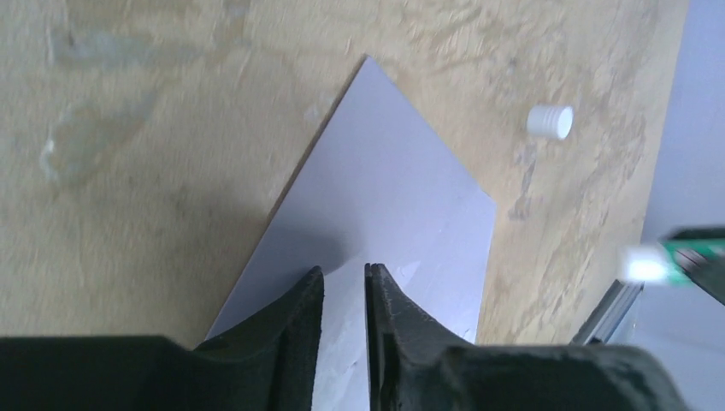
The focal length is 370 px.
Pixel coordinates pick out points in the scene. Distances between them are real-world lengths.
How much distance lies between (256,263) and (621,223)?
478 mm

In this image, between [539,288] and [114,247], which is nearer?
[114,247]

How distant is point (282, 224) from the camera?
0.136 metres

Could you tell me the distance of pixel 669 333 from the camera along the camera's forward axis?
613 millimetres

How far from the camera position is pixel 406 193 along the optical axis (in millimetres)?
176

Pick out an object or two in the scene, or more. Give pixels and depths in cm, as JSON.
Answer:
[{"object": "small white cap", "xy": [549, 121], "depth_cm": 22.5}]

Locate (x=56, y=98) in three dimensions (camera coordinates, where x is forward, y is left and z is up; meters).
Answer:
(0.086, 0.074, 0.026)

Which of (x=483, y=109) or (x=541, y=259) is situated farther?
(x=541, y=259)

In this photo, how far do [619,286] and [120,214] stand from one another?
24.68 inches

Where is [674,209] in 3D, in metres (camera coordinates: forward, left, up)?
(0.525, -0.442, -0.001)

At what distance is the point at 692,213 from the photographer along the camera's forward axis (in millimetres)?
512

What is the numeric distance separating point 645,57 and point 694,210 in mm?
285

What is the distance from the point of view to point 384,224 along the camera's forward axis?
0.563ft

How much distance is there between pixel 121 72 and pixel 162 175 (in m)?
0.028

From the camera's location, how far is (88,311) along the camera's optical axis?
102mm

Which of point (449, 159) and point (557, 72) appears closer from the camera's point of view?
point (449, 159)

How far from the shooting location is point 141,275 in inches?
4.27

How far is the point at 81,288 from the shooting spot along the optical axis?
99 millimetres
